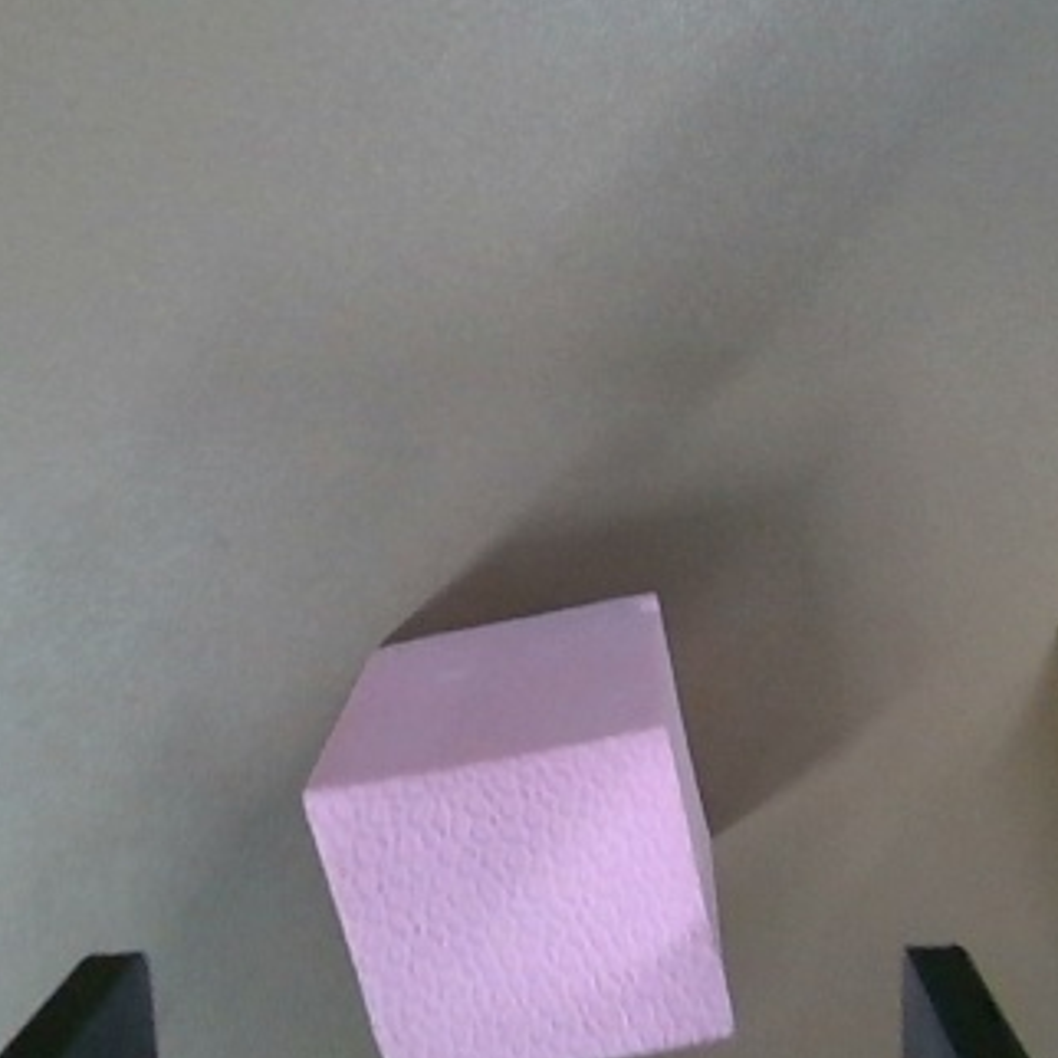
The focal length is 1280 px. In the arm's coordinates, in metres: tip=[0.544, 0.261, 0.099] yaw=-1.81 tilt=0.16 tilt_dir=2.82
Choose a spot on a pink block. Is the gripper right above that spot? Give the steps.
Pink block: pixel (520, 846)
Where the gripper would land: (547, 819)
Gap right in the picture ≈ -0.005 m
Gap up in the picture ≈ -0.005 m
Picture right, in the arm's axes = (cos(yaw), sin(yaw)) = (cos(-1.81), sin(-1.81)) = (-0.237, -0.972)
Picture up, in the arm's axes = (-sin(yaw), cos(yaw)) = (0.972, -0.237)
Move = gap right × picture right + gap up × picture up = -0.005 × (-0.237, -0.972) + (-0.005) × (0.972, -0.237) = (-0.004, 0.006) m
Target = tip + move = (0.544, 0.261) + (-0.004, 0.006) = (0.540, 0.267) m
Length of the move = √((-0.004)² + 0.006²) = 0.007 m
Lined up (within 0.02 m)? 0.007 < 0.02, so yes
